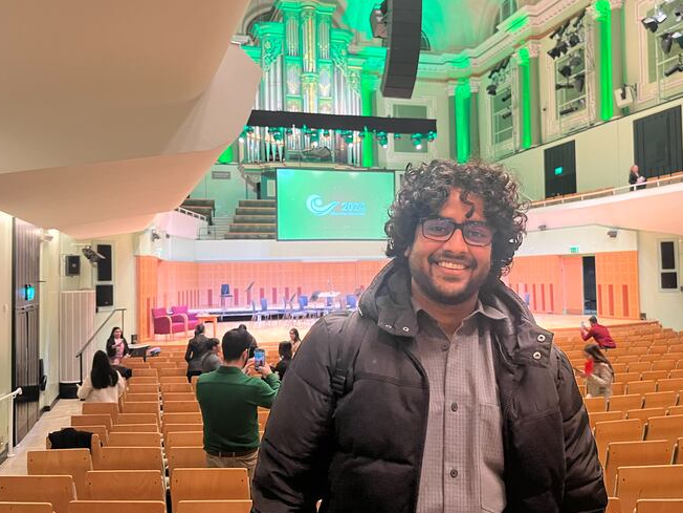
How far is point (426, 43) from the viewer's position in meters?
24.6

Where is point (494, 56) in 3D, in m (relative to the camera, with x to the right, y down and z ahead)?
(5.92, -7.72, 22.75)

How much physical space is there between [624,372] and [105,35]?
23.0 feet

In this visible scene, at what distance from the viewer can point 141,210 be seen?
7.43 m

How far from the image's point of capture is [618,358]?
28.7ft

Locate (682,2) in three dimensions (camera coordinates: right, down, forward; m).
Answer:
(8.57, -6.37, 14.76)

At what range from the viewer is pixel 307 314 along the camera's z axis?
18539 millimetres

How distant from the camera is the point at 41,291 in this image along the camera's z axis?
29.3 feet

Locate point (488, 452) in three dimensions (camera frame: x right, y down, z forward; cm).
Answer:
(30, 41, 123)

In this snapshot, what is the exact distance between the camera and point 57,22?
7.77ft

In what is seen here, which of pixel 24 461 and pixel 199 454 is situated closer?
pixel 199 454

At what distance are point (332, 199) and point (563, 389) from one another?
18.1 meters

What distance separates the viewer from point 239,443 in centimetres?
357

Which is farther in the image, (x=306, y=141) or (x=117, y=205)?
(x=306, y=141)

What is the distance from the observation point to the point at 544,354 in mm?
1290

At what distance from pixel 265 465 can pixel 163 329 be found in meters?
13.5

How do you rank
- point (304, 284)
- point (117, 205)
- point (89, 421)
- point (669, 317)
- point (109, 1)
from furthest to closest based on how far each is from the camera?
1. point (304, 284)
2. point (669, 317)
3. point (117, 205)
4. point (89, 421)
5. point (109, 1)

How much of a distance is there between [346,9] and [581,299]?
14478mm

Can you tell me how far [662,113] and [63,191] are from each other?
15.2 meters

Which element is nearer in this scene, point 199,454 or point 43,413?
point 199,454

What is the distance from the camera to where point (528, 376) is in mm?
1272

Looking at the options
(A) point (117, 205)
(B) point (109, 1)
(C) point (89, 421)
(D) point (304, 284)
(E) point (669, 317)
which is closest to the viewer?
(B) point (109, 1)

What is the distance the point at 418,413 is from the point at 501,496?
9.7 inches
